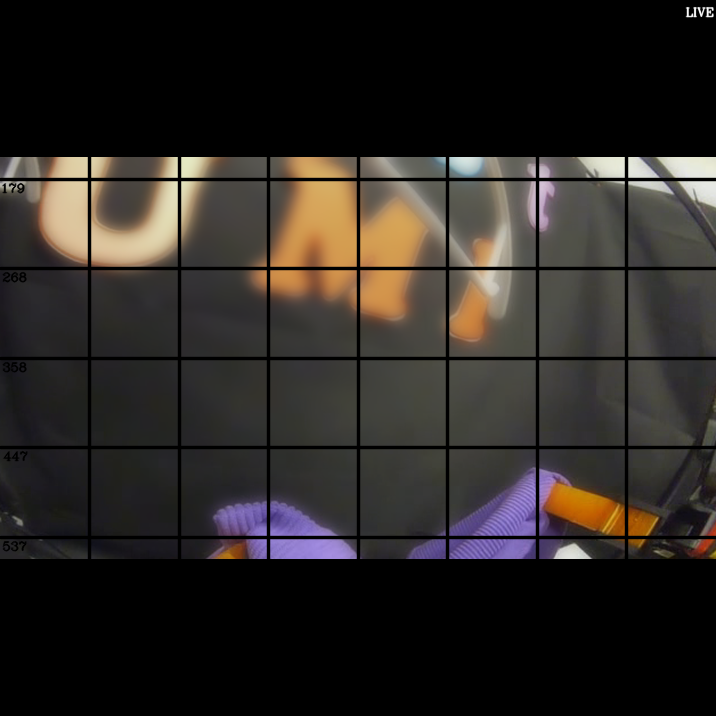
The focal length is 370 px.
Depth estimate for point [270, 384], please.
From where the picture was taken, point [270, 384] is about 75.1 centimeters away.
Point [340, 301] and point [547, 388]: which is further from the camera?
Looking at point [340, 301] and point [547, 388], the one further back is point [547, 388].
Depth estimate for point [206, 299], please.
Point [206, 299] has a depth from the camera of 63.5 centimeters.
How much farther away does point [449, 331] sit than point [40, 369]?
Seen from the camera, point [449, 331] lies further off than point [40, 369] by about 41.0 centimeters.
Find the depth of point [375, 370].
The camera sees point [375, 370] at a depth of 86.6 centimeters.
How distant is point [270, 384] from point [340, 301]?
The Euclidean distance from point [340, 301] to point [270, 384] measures 24.9 centimeters.
